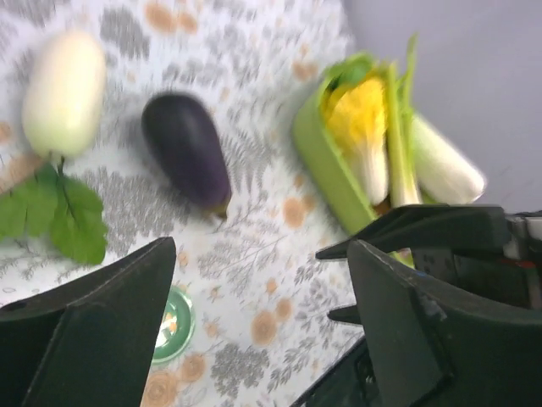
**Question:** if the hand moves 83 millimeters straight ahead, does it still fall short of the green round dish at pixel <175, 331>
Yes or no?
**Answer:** no

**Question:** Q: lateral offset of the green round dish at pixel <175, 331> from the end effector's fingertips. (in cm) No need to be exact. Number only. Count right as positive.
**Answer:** -9

